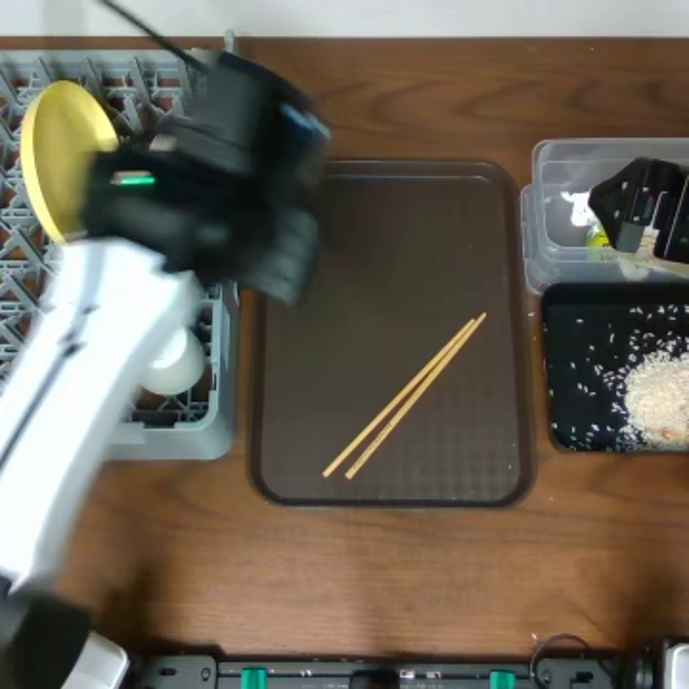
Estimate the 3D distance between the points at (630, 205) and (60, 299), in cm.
40.6
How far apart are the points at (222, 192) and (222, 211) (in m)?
0.013
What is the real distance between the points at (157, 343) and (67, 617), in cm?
14.8
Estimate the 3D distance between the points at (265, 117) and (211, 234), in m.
0.099
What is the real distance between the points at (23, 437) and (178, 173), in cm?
15.6
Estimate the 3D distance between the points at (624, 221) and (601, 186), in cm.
6.3
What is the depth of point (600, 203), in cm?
68.2
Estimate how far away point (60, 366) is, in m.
0.428
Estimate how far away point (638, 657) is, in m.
0.708
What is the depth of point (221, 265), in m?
0.478
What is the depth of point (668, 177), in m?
0.625
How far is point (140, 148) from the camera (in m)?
0.469
